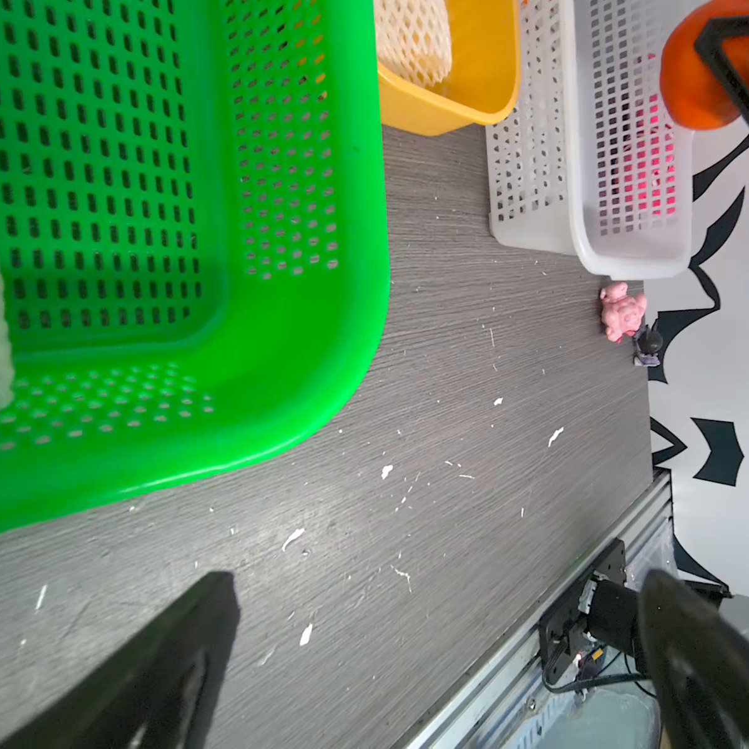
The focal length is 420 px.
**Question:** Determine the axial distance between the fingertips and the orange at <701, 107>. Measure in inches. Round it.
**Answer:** 10 in

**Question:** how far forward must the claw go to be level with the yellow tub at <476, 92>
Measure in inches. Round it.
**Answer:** 11 in

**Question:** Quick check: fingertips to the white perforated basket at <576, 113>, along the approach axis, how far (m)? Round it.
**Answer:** 0.25 m

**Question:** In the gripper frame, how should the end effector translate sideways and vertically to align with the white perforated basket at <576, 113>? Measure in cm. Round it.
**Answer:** Right: 10 cm, then up: 10 cm

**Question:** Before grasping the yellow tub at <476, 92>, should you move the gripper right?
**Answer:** Yes

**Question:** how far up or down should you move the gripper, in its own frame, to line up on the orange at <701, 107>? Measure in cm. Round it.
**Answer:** Up: 10 cm

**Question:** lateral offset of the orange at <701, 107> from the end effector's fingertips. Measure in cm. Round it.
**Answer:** Right: 18 cm

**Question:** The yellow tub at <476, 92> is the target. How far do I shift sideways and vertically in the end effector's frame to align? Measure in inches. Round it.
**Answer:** Right: 1 in, then up: 4 in

